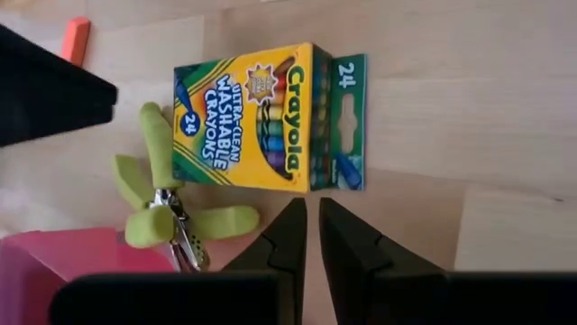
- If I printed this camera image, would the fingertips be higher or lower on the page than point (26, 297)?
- higher
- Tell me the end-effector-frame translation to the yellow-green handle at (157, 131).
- left by 0.106 m, up by 0.001 m, forward by 0.112 m
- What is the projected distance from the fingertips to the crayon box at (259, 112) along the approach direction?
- around 0.059 m
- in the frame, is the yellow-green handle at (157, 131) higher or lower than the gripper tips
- higher
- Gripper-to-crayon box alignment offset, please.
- left by 0.026 m, up by 0.025 m
